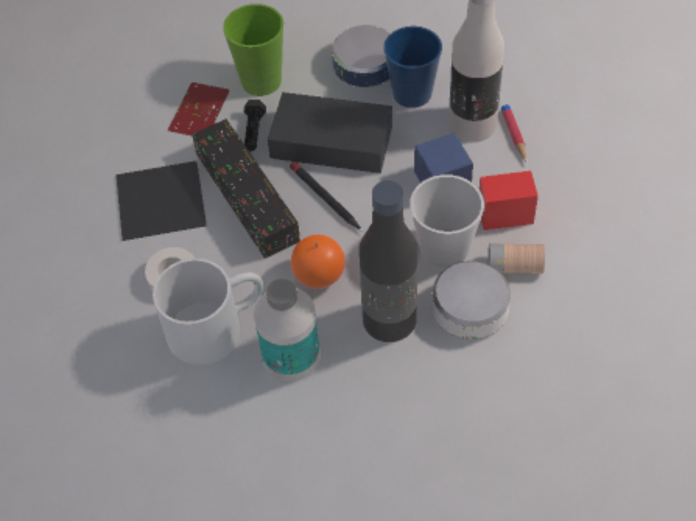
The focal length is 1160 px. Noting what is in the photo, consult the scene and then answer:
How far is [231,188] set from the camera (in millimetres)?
1354

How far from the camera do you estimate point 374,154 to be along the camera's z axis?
4.529 ft

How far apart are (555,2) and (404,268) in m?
0.579

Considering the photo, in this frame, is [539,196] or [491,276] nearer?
[491,276]

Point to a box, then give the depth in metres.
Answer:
(330, 132), 1.399 metres

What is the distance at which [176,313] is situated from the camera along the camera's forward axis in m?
1.300

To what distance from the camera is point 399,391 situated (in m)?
1.243

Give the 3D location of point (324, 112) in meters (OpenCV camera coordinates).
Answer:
(-0.029, -0.181, 1.417)

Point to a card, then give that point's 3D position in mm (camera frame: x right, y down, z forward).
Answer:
(198, 108), at (-191, -195, 1479)

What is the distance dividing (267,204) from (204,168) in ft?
0.419

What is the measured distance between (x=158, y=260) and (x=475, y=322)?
0.368 meters

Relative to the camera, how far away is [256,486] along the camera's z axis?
3.898 ft

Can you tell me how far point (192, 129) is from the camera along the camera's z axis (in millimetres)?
1459

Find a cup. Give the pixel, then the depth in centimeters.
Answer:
[262, 59], 142.3 centimeters

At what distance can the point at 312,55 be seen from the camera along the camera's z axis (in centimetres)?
152.5

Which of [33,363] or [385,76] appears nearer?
[33,363]

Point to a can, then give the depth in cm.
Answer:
(471, 299), 126.3 cm

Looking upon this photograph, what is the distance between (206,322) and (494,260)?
0.330 m

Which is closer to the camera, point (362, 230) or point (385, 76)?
point (362, 230)

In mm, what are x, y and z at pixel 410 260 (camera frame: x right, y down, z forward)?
(62, 0, 1164)

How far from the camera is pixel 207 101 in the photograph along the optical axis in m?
1.484
